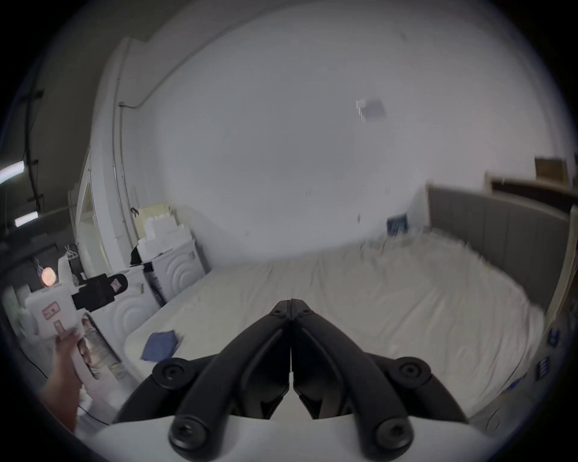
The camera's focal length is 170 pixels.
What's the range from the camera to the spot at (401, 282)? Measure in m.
approximately 0.625 m
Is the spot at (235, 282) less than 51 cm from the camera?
no
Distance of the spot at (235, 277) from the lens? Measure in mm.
approximately 1263 mm
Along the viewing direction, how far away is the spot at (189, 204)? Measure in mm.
approximately 1664 mm
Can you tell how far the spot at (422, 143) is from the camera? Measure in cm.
approximately 96.0 cm
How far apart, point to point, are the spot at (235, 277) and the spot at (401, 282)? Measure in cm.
approximately 112.0 cm
